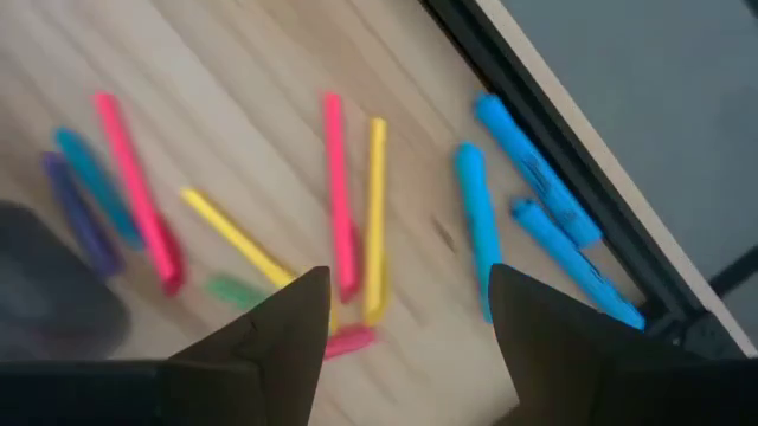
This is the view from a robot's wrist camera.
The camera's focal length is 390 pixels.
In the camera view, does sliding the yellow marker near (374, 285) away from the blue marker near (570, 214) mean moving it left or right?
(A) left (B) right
A
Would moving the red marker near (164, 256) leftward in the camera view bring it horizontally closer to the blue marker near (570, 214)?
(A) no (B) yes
A
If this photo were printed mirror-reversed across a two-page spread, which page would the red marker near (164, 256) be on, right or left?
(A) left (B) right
B
